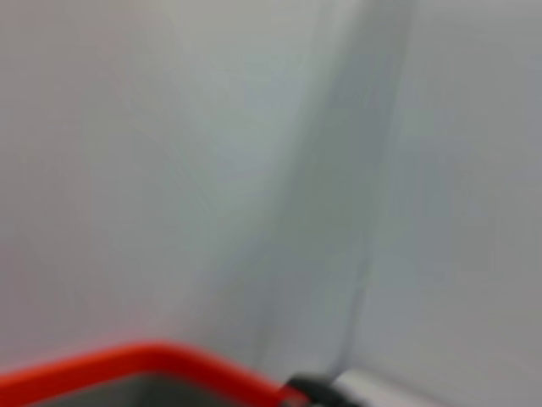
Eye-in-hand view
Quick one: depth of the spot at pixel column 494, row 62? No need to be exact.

83 cm

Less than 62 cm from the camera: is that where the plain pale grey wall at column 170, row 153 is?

yes

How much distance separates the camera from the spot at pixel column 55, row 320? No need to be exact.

36 cm

